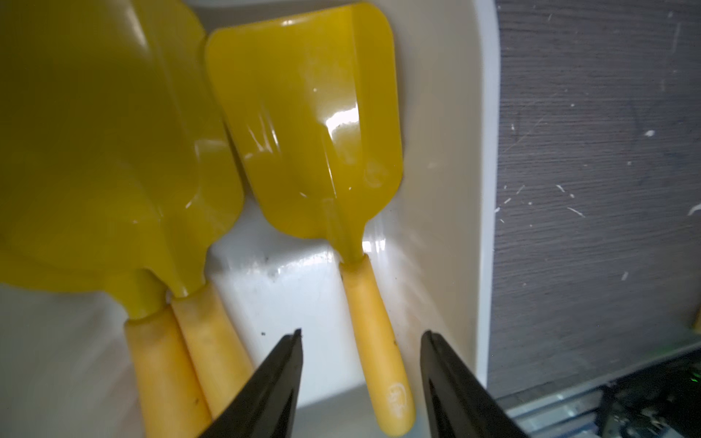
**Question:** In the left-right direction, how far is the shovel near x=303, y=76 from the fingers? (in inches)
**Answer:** left by 0.7in

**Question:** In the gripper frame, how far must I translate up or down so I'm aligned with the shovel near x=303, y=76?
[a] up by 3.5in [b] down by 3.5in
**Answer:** a

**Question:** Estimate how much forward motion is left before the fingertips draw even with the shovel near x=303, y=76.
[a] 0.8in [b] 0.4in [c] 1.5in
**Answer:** c

